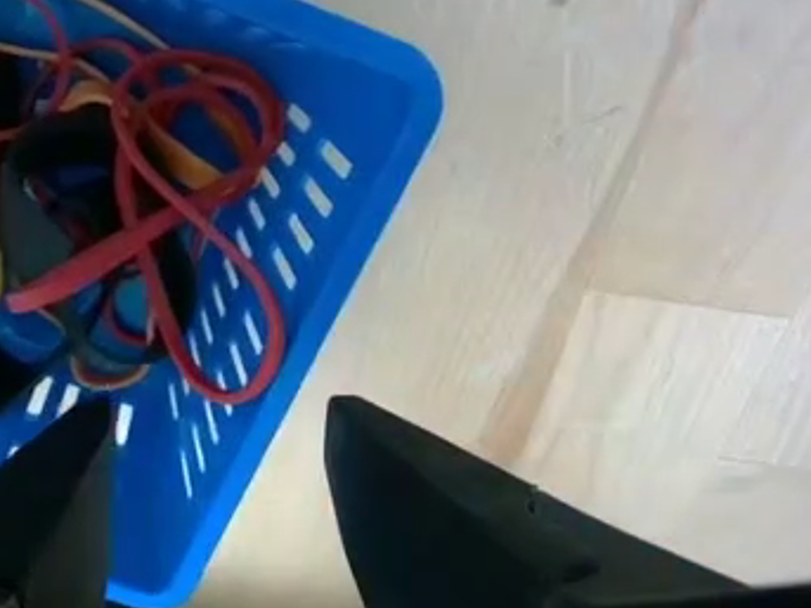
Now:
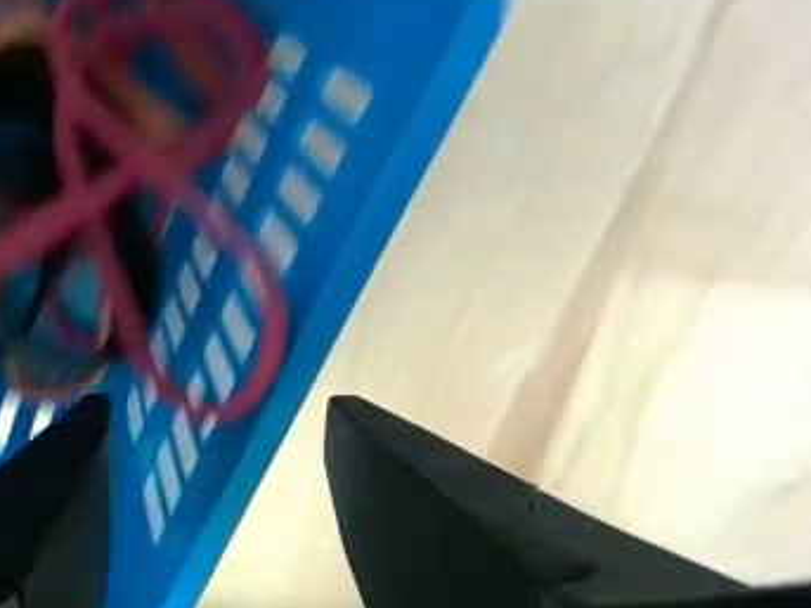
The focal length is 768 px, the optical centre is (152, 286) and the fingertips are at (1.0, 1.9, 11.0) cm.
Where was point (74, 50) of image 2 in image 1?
[131, 113]
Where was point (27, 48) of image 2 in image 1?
[94, 110]
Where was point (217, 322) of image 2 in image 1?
[236, 330]
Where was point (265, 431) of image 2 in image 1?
[267, 414]
